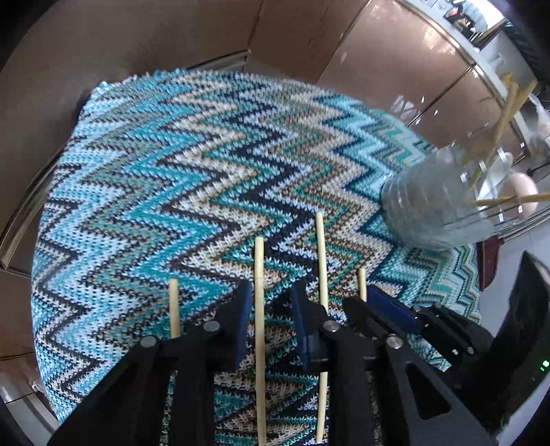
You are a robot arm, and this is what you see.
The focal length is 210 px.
Query: How do the surface at (386,235) and the surface at (119,166) compare, which is closer to the camera? Reply in plain English.
Result: The surface at (119,166) is the nearer one.
Query: The surface at (180,340) — depth, in cm? Reply in plain English.
Result: Looks like 6.9 cm.
Query: depth from camera for the surface at (402,259)
[cm] Reply in plain English.
Result: Maybe 17.8 cm.
Query: Along the viewing direction, how far away is the surface at (317,312), in cm? Reply in plain English.
Result: 9.1 cm.
Query: Quick one: depth of the surface at (426,201), in cm? Reply in plain English.
Result: Depth: 13.8 cm.
Query: From the surface at (386,235), how far is the surface at (402,259), in cm? Reply in plain English.
Result: They're about 3.1 cm apart.
Query: Give me the depth of the surface at (443,299). [cm] Reply in plain English.
Result: Maybe 18.4 cm.
